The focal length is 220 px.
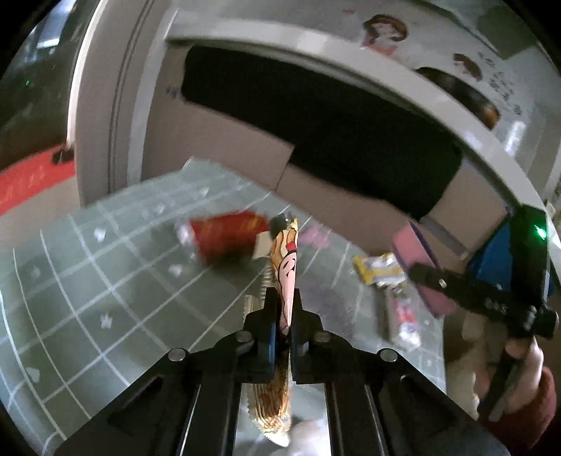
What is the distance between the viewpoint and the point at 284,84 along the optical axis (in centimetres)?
33.0

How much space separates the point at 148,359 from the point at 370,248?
0.411 meters

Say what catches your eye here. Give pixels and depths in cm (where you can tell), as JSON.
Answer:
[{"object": "green grid mat", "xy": [106, 281], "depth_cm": 15.3}, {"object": "cardboard box", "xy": [246, 147], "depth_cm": 43.1}, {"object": "colourful wrapper", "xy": [403, 316], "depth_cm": 26.2}, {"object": "black bag", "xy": [333, 122], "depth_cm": 33.1}, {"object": "red wrapper", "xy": [224, 235], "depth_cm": 21.2}, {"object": "red floor mat", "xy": [28, 182]}]

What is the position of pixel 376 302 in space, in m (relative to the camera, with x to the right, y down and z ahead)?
(0.151, 0.103, 0.306)

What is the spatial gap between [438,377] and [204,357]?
1.190ft

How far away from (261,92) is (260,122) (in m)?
0.065

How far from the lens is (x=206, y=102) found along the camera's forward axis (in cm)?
41.3

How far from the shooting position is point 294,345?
7.4 centimetres

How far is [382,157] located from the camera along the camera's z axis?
1.052ft

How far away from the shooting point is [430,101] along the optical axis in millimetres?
234

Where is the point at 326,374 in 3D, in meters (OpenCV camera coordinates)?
(0.015, 0.046, 0.061)

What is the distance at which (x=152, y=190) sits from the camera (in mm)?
280

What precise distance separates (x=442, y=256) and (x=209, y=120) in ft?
1.955

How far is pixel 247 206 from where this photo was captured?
0.361 metres

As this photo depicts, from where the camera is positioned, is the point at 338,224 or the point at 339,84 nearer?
the point at 339,84

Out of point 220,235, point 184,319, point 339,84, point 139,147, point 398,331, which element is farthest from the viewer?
point 139,147

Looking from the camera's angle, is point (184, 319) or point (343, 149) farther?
point (343, 149)

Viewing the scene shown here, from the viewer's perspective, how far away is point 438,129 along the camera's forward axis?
26.6 centimetres
